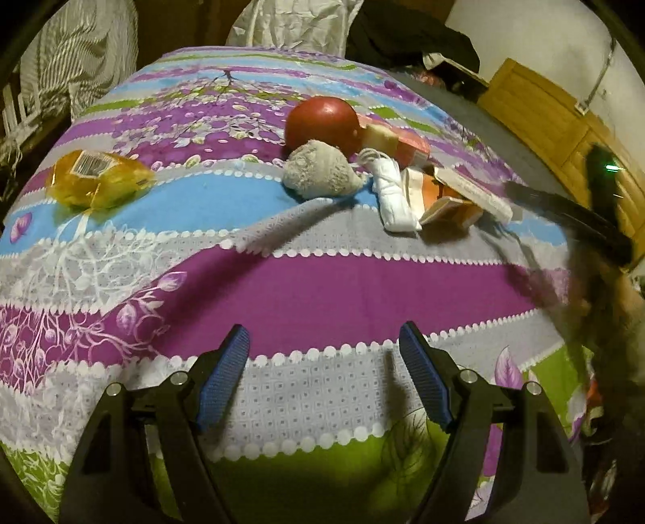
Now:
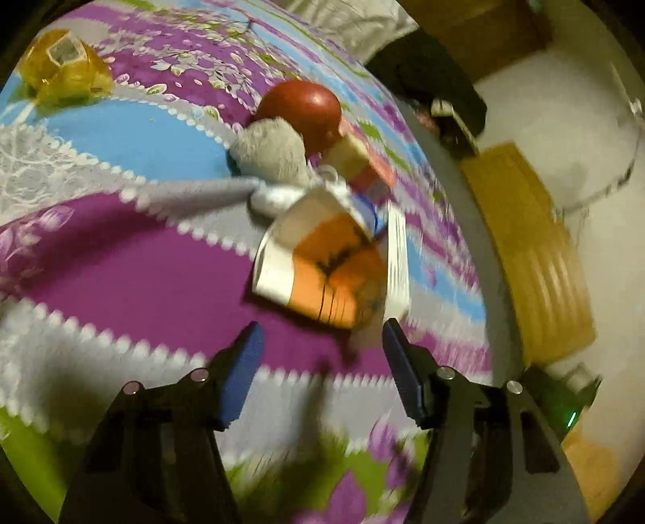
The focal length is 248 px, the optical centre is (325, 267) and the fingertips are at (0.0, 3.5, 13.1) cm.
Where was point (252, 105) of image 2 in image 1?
[278, 138]
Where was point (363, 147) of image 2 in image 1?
[387, 130]
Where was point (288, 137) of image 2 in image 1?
[328, 154]
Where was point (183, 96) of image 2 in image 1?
[219, 157]
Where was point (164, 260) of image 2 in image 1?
[275, 283]
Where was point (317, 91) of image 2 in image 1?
[325, 102]
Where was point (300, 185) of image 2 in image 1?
[355, 186]
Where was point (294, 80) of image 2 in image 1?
[300, 103]
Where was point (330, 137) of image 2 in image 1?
[357, 135]
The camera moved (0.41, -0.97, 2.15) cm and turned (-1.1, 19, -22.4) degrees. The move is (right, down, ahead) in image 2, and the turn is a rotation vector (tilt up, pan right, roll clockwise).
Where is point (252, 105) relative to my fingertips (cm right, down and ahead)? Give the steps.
Same point in image 1: (278, 138)
Lens distortion: too large to triangulate
Estimated depth ≈ 19.7 cm
Right of the camera ≈ -7.1 cm
Down from the camera ≈ -15.9 cm
Offset = (right, down, depth) - fingertips = (-7.1, -15.9, 19.7) - (0.0, 3.5, 13.1) = (-7.1, -19.4, 6.6) cm
Would the fingertips close on that exact spot? no
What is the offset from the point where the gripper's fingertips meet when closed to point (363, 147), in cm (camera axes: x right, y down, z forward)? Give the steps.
Same point in image 1: (387, 130)
Lens distortion: too large to triangulate
Estimated depth ≈ 22.9 cm
Right of the camera ≈ 3.8 cm
Down from the camera ≈ -12.1 cm
Offset = (right, down, depth) - fingertips = (3.8, -12.1, 22.9) - (0.0, 3.5, 13.1) = (3.8, -15.6, 9.8) cm
Would the fingertips close on that exact spot? no
